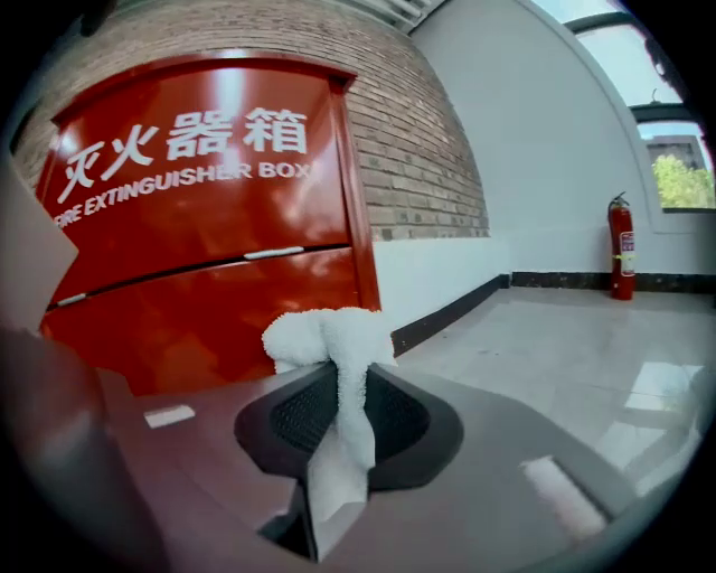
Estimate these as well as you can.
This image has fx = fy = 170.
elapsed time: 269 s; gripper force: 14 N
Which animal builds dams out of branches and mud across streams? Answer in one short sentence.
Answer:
Beavers build dams out of branches and mud.
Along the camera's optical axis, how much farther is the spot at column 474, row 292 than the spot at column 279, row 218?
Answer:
Roughly 595 millimeters
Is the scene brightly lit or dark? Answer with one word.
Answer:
Bright
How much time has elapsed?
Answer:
269 s
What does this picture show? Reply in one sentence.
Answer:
A gripper holds a fluffy white cloth in front of a large red box with white lettering, in a room with a brick and white wall and a shiny floor.
